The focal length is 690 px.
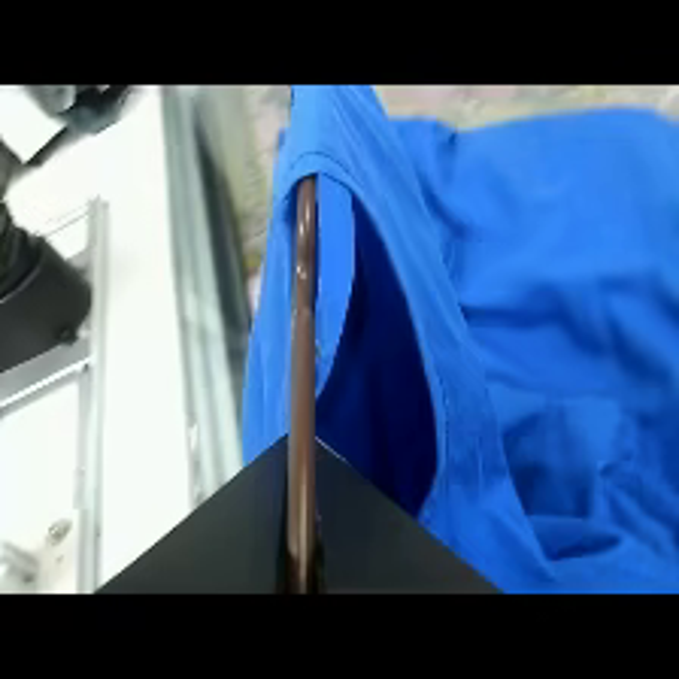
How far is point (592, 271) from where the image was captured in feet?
1.565

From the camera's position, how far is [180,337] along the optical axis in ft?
2.156

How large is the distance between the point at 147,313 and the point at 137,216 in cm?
18.6

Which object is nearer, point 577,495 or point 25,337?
point 577,495

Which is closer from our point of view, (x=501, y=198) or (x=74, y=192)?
(x=501, y=198)

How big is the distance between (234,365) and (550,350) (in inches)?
10.35

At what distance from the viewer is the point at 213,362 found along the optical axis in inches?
24.31

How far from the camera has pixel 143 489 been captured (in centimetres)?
56.2

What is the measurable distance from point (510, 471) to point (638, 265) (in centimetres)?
19.1

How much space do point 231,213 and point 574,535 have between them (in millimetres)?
521

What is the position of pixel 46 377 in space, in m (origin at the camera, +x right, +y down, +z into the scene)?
(-0.248, 0.001, 0.694)

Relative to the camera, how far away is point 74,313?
0.723m

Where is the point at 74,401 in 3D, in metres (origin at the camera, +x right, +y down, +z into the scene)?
(-0.212, 0.025, 0.667)

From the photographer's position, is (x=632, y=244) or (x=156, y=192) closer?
(x=632, y=244)

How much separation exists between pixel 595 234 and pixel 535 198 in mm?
66

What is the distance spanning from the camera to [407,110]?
0.693m

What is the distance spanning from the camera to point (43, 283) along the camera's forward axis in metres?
0.691

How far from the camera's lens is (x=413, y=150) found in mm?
632

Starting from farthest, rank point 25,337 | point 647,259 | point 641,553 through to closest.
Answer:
point 25,337, point 647,259, point 641,553

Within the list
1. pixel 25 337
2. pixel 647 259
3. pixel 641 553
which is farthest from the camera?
pixel 25 337

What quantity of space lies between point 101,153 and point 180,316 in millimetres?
437

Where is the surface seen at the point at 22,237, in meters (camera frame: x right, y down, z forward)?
(-0.268, -0.136, 0.685)

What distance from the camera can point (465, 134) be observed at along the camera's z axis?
62.8 cm
